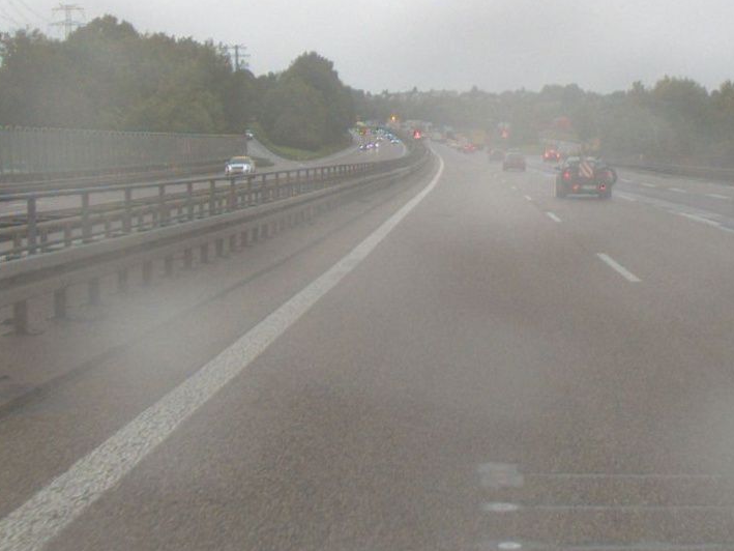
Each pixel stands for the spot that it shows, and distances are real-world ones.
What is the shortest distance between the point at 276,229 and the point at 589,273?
9.53 meters

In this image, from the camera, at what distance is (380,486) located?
8.04 m

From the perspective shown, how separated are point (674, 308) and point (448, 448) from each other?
8.96 m

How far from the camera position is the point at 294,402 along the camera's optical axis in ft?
35.7

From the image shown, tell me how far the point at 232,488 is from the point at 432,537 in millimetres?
1449

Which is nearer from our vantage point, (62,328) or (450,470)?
(450,470)

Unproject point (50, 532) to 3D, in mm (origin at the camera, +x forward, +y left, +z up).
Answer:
(7150, 1297, -1007)

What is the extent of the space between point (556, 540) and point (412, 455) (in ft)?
6.83

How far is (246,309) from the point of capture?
17.2 metres

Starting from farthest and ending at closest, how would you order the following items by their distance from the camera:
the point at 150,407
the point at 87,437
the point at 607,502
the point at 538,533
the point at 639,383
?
the point at 639,383 > the point at 150,407 > the point at 87,437 > the point at 607,502 > the point at 538,533

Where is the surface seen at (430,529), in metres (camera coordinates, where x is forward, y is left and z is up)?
(7.08, -0.27, -1.01)

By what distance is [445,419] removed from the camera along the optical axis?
10.0m

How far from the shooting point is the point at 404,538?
6.97 meters

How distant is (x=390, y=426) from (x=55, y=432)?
1.90 meters

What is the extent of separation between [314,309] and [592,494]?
381 inches

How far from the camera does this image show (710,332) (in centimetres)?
1496

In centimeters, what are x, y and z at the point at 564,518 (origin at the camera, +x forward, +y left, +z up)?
(721, -85, -99)

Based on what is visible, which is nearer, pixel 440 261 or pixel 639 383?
pixel 639 383

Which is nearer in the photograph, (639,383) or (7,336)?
(639,383)

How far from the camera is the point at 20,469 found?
8624mm

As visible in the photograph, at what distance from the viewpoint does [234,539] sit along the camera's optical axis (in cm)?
693

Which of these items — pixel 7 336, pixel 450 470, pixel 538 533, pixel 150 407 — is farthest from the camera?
pixel 7 336

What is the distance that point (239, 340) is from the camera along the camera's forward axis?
1461cm
